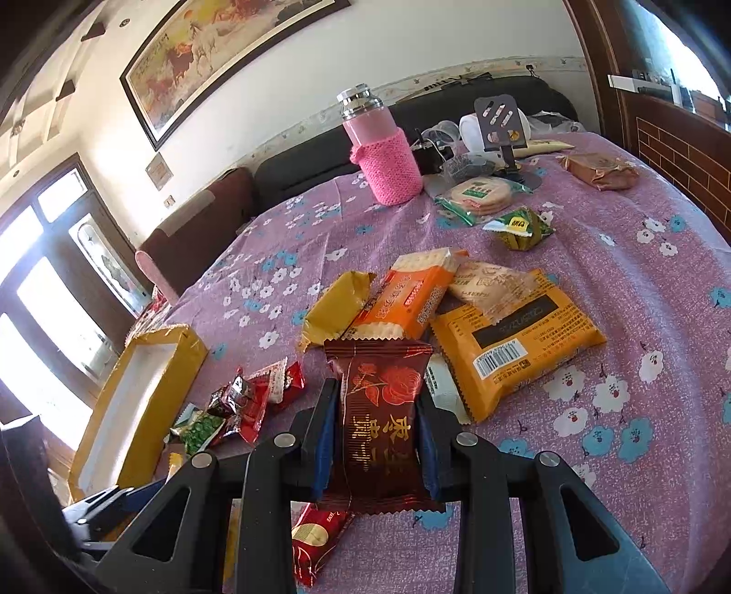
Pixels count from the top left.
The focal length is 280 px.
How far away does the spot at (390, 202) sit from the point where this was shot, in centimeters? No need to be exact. 39 cm
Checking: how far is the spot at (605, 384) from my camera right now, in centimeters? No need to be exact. 12 cm
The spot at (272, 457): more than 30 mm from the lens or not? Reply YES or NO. YES
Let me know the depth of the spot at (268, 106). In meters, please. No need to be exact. 1.33 m
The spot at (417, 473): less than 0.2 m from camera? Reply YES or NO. YES
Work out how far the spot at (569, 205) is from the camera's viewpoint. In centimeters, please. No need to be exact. 23 cm
